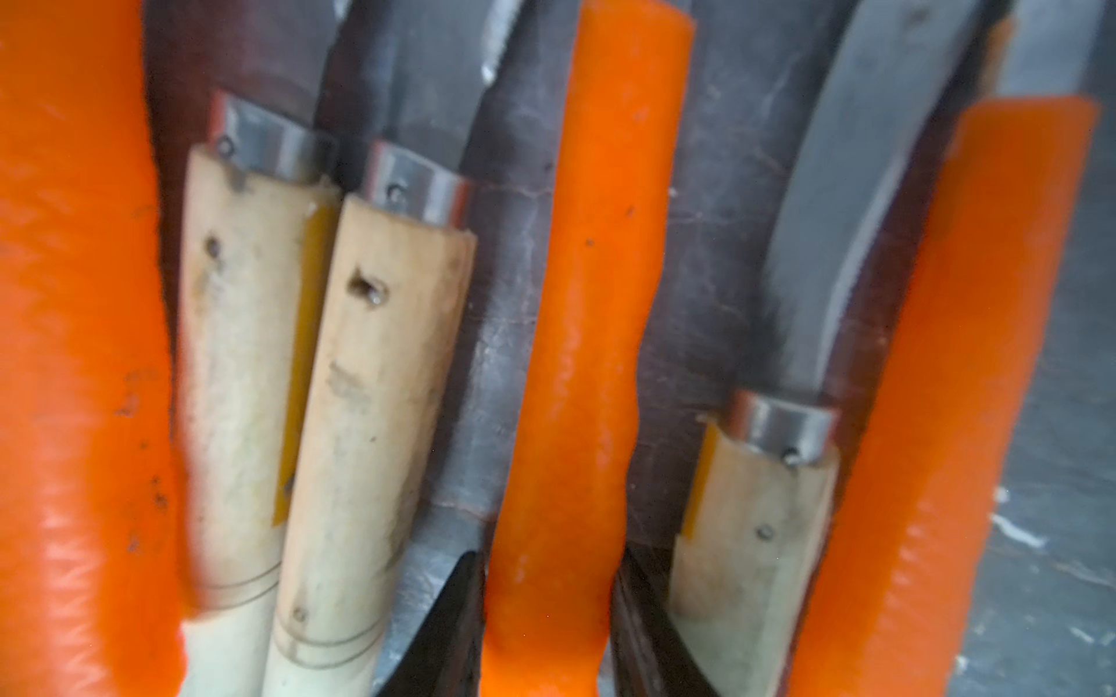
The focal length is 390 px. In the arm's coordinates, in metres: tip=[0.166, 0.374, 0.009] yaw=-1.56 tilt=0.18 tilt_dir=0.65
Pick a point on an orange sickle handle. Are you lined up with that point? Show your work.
Orange sickle handle: pixel (90, 606)
Spot straight below the gripper: (550, 571)
Error right in the image ≈ -0.068 m
Error up in the image ≈ 0.023 m, ignoring height (the point only appears below the landing spot because of the viewpoint)
Image right, in the arm's axes = (cos(yaw), sin(yaw)) = (cos(-1.56), sin(-1.56)) = (0.011, -1.000)
Image up, in the arm's axes = (-sin(yaw), cos(yaw)) = (1.000, 0.011)
Move = error right · image right + error up · image up = -0.068 · (0.011, -1.000) + 0.023 · (1.000, 0.011) = (0.022, 0.068) m
Target = tip + move = (0.166, 0.374) + (0.022, 0.068) = (0.188, 0.442) m
Distance to move = √(0.022² + 0.068²) = 0.071 m
Lined up (within 0.02 m)? 0.071 ≥ 0.02, so no
